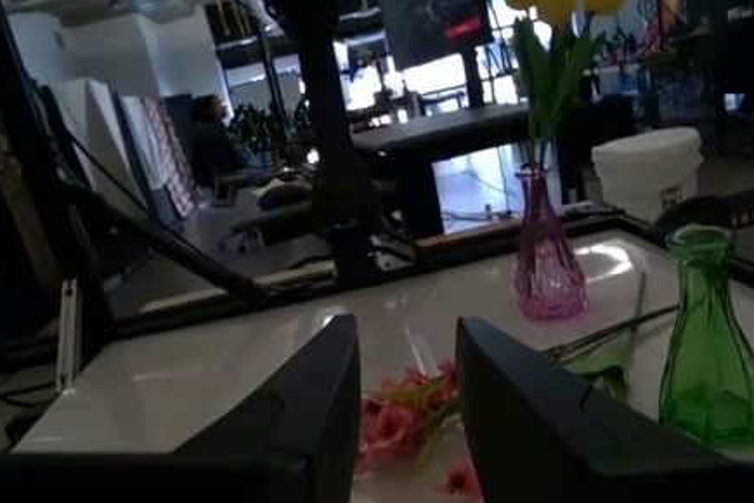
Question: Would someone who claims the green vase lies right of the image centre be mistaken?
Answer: No.

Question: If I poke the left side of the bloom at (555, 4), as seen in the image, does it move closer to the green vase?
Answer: Yes.

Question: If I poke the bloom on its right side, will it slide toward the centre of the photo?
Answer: Yes.

